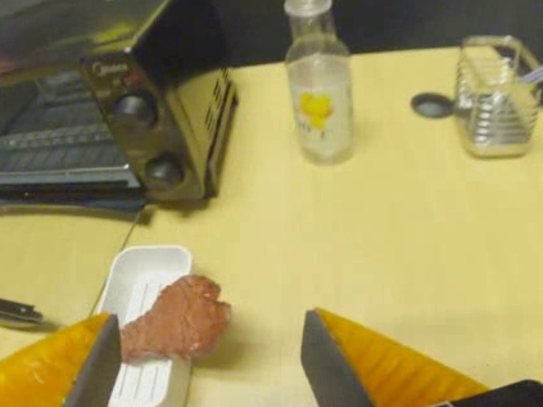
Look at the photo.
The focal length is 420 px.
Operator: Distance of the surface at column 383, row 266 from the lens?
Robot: Looks like 33.4 cm.
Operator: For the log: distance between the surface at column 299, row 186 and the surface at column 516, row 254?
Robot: Roughly 22.8 cm in a straight line.
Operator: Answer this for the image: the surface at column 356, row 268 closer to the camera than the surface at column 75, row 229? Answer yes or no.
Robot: yes
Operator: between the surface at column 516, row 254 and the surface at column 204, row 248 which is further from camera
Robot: The surface at column 204, row 248 is more distant.
